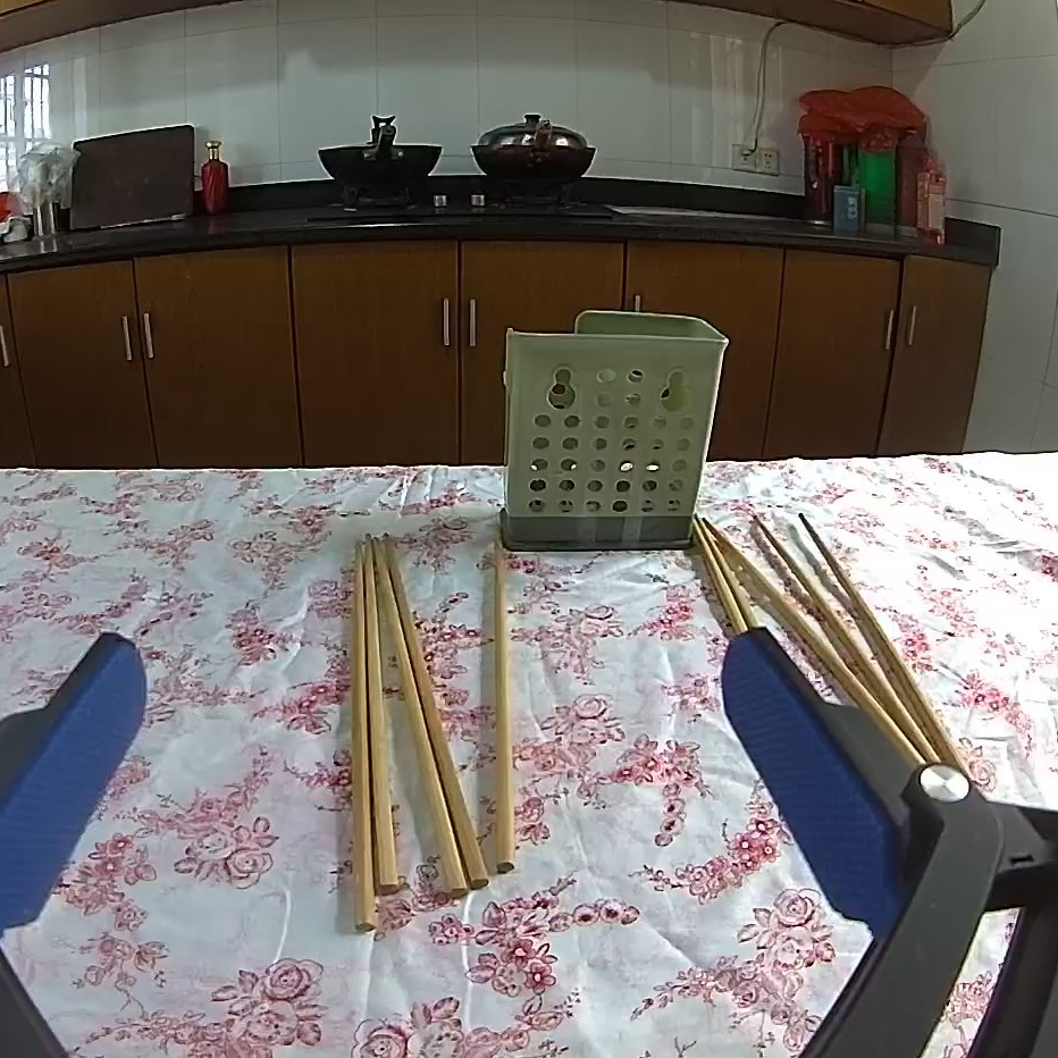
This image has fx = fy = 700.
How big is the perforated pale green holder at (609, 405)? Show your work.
Physical span ≈ 15.5 cm
Opposite edges: (612, 547), (617, 311)
Apparent span = √((617 − 612)² + (547 − 311)²) = 236 px
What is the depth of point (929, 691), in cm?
28.5
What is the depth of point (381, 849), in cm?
22.8
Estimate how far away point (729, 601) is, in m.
0.37
